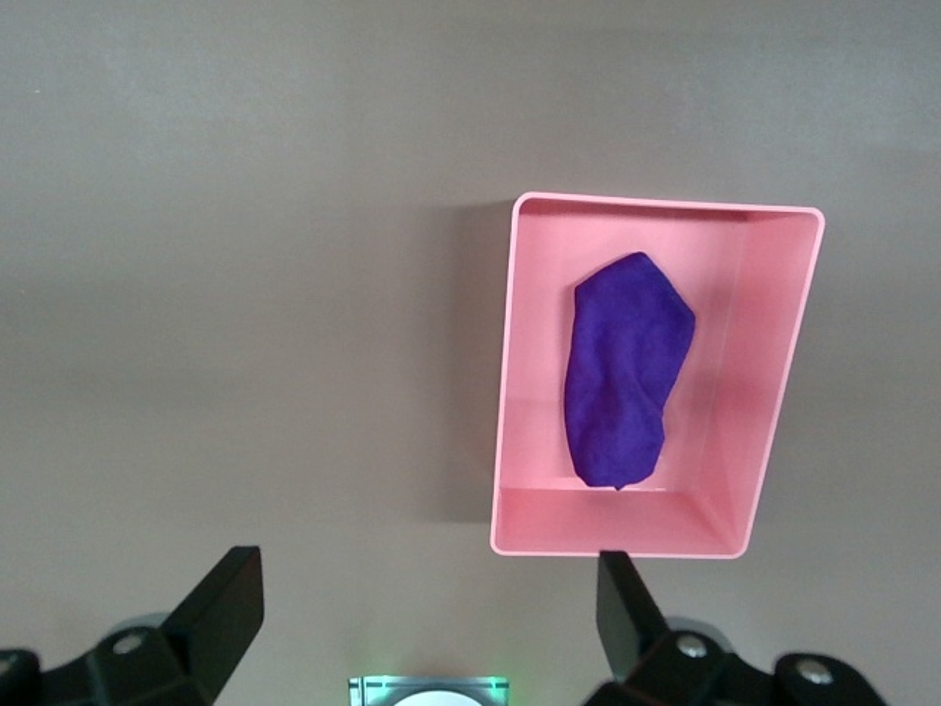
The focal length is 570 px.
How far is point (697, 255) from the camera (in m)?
0.537
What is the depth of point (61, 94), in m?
0.478
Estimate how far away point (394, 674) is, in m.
0.691
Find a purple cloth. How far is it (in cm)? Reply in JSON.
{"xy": [632, 331], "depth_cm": 53.5}
